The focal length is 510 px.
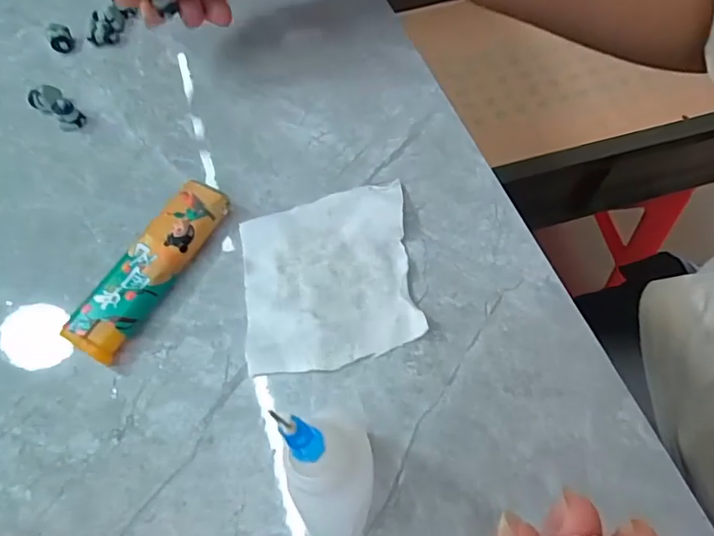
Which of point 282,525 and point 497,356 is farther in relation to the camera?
point 497,356

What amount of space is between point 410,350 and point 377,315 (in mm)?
17

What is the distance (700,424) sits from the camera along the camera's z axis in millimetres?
290

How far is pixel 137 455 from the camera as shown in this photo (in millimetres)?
168

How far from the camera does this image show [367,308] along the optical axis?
186mm

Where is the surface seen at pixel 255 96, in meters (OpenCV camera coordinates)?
(-0.049, -0.083, 0.245)

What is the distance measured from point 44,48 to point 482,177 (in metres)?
0.24

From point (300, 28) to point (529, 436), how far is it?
8.82 inches

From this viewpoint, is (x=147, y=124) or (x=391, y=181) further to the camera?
(x=147, y=124)

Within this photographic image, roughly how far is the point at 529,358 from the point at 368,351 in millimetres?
56

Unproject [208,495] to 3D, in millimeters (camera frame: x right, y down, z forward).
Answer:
(-47, 72, 160)

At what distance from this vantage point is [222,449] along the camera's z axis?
6.58 inches

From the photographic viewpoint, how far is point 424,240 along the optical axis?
0.20m

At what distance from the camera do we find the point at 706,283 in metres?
0.32

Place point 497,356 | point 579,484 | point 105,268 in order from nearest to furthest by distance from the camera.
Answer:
point 579,484
point 497,356
point 105,268

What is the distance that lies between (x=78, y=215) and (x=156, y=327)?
6.8 cm

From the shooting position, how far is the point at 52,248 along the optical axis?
0.21 metres

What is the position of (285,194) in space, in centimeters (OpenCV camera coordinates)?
(-3.0, -3.1, 21.5)

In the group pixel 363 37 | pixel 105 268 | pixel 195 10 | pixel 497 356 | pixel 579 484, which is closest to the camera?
pixel 579 484

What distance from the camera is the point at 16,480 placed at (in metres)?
0.17

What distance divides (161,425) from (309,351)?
0.183ft

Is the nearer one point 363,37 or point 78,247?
point 78,247

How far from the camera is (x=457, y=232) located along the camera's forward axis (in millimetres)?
201
